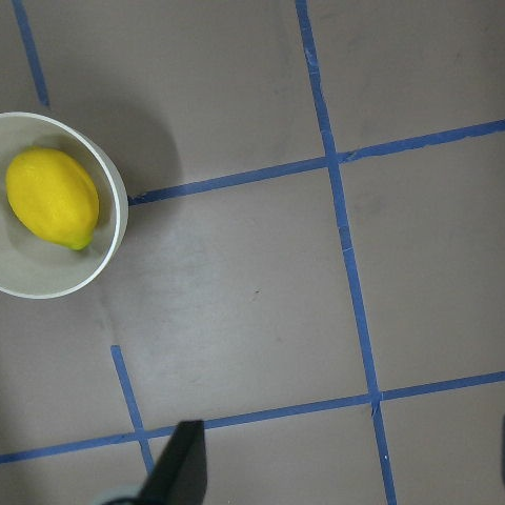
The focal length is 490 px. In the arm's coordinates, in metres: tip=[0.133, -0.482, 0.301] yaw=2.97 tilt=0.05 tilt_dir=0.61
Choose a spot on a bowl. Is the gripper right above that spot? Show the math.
Bowl: at (39, 276)
Where the gripper would land: (339, 266)
Offset right in the picture ~ -0.263 m
Offset up in the picture ~ 0.003 m
Picture right, in the arm's axes = (cos(yaw), sin(yaw)) = (cos(2.97), sin(2.97)) = (-0.985, 0.171)
Picture up, in the arm's axes = (-sin(yaw), cos(yaw)) = (-0.171, -0.985)
Move = offset right * picture right + offset up * picture up = -0.263 * (-0.985, 0.171) + 0.003 * (-0.171, -0.985) = (0.259, -0.048) m
Target = tip + move = (0.133, -0.482) + (0.259, -0.048) = (0.392, -0.530) m
Length of the move = sqrt(0.259**2 + (-0.048)**2) = 0.263 m
Lined up (within 0.02 m)? 0.263 >= 0.02, so no
